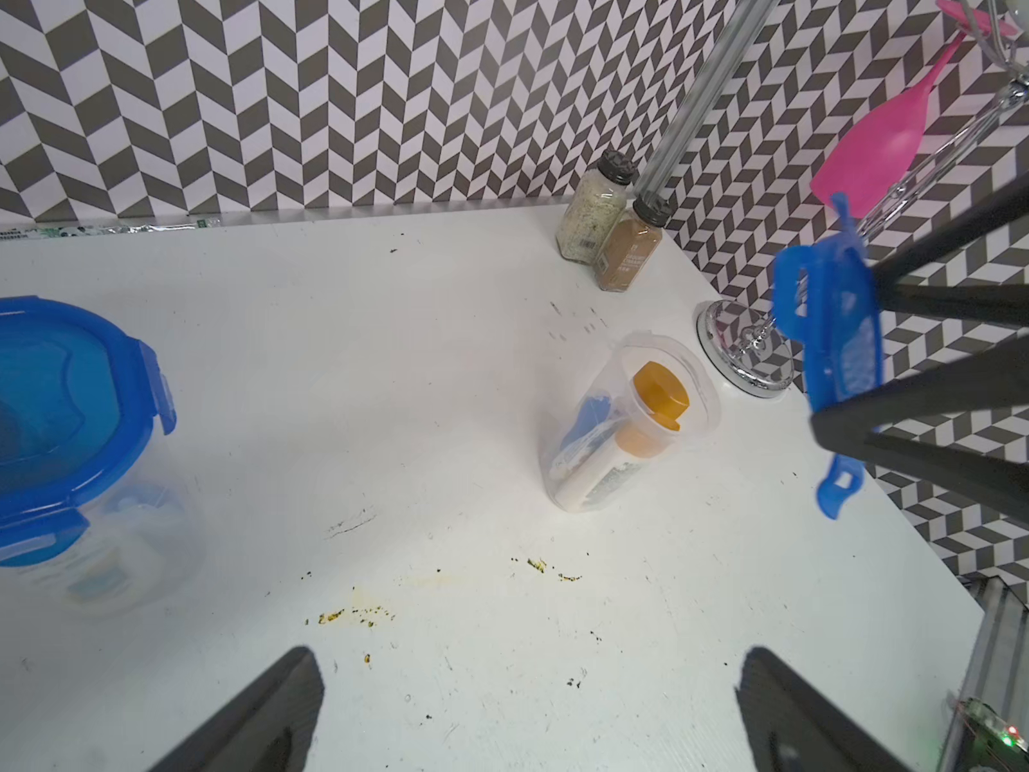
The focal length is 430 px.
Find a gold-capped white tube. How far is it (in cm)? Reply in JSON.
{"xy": [660, 397], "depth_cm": 29.6}
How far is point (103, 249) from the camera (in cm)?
34.1
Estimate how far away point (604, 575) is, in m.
0.354
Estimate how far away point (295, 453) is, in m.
0.312
